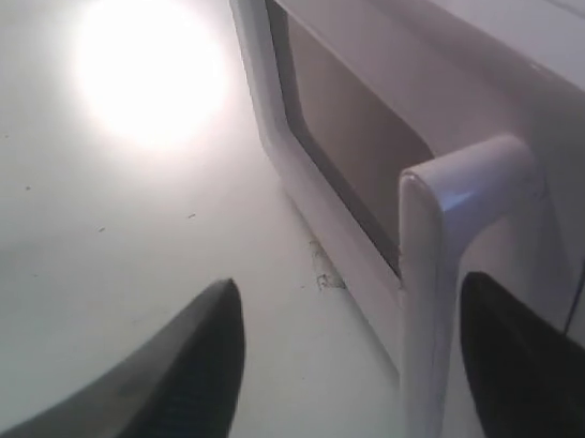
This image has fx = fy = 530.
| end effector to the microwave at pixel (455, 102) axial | 4.8 centimeters. |
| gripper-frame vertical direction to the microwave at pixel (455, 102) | Up. |
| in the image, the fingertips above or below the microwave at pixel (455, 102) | Below. |
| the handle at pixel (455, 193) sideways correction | Right: 2.7 centimeters. |
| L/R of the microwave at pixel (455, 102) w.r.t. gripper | Right. |
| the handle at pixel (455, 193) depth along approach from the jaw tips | 1.3 centimeters. |
